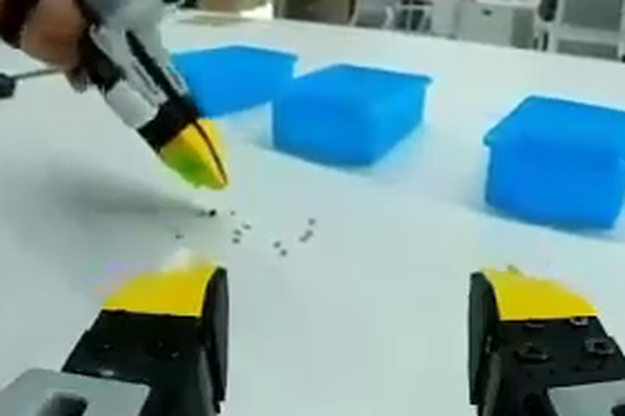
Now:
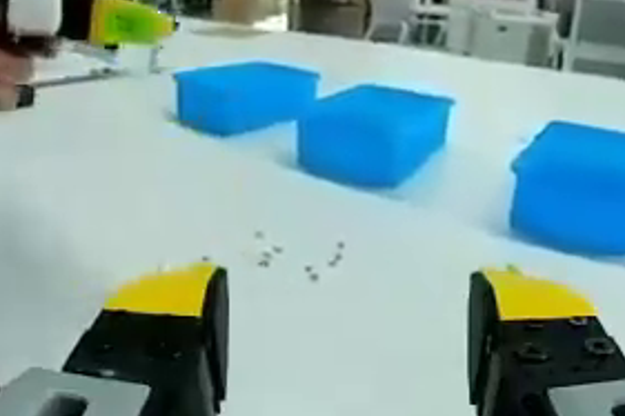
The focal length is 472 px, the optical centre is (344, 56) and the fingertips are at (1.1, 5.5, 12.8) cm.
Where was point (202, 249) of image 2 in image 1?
[176, 229]
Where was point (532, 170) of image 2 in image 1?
[507, 144]
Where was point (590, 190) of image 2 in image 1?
[567, 164]
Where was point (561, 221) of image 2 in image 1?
[538, 195]
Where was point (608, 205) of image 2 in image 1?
[586, 180]
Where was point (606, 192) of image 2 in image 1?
[583, 166]
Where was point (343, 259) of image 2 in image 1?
[315, 235]
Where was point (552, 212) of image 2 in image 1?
[529, 186]
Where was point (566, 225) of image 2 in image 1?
[543, 200]
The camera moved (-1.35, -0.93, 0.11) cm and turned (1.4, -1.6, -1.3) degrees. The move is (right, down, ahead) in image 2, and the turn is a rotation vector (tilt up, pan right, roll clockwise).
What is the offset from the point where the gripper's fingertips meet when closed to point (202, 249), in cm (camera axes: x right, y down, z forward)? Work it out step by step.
Same point in image 1: (176, 229)
Lens distortion: too large to triangulate
Depth by eye ≈ 29.2 cm
Right of the camera ≈ -9.7 cm
Down from the camera ≈ 13.2 cm
From the fingertips = (right, down, depth) − fingertips = (-9.7, 13.2, 29.2) − (1.1, 5.5, 12.8) = (-10.8, 7.7, 16.4) cm
Would the fingertips close on that exact spot? no
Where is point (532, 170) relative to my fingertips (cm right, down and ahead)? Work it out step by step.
Same point in image 1: (507, 144)
Lens distortion: too large to triangulate
Depth by eye ≈ 32.8 cm
Right of the camera ≈ 14.2 cm
Down from the camera ≈ 8.6 cm
From the fingertips = (right, down, depth) − fingertips = (14.2, 8.6, 32.8) − (1.1, 5.5, 12.8) = (13.1, 3.1, 20.0) cm
Would the fingertips close on that exact spot? no
